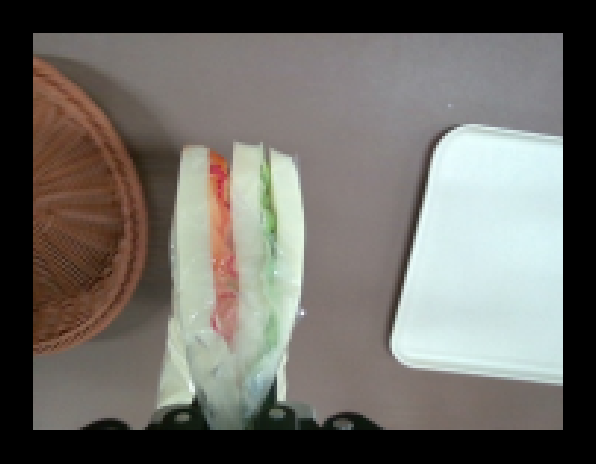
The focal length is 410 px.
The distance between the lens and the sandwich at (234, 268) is 13.6cm.
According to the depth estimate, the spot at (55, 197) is 39.9cm from the camera.
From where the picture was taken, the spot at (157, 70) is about 38.3cm away.
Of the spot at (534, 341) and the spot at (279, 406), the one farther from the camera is the spot at (534, 341).
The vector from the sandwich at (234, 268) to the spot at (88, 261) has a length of 34.5cm.
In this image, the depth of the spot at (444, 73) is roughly 38.5cm.
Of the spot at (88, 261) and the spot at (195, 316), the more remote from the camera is the spot at (88, 261).
